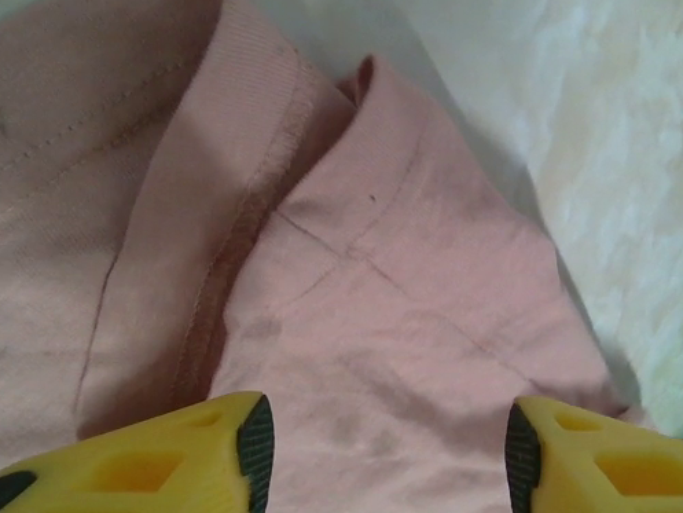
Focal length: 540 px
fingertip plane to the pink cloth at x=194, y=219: 2.6 centimeters
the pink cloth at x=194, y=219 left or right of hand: left
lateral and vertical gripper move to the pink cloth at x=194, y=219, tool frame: left by 3.8 centimeters / up by 2.6 centimeters
